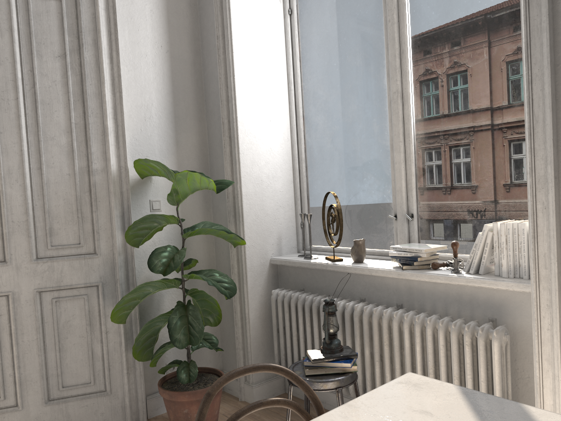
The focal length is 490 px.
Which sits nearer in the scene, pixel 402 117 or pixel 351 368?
pixel 351 368

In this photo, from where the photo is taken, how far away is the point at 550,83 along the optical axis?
66.1 inches

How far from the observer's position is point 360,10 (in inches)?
116

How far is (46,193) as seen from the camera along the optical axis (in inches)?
113

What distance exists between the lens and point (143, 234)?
2923mm

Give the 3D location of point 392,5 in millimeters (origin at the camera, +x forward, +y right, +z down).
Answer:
(2725, 628, -1174)

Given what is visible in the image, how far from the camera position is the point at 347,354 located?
2.29 m

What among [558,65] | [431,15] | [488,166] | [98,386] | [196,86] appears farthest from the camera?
[196,86]

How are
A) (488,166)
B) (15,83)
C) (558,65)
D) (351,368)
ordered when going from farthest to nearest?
(15,83), (488,166), (351,368), (558,65)

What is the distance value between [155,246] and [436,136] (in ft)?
6.04

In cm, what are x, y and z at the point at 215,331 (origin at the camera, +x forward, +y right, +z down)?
(344, -46, 83)

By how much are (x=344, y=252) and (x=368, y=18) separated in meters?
1.45

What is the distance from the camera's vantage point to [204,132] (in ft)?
11.1

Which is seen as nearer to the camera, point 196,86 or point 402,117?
point 402,117

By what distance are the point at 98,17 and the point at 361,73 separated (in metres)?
1.62

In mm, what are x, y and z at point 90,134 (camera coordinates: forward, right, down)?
(2918, -1140, -481)

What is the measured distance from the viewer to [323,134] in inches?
128

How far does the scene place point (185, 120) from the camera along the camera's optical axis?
10.8ft

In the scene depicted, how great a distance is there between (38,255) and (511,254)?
2551 millimetres

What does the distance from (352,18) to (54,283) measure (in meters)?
2.41

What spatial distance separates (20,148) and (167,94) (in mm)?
950

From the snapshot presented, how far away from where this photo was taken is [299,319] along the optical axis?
2.95 metres

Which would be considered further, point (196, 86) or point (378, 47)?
point (196, 86)
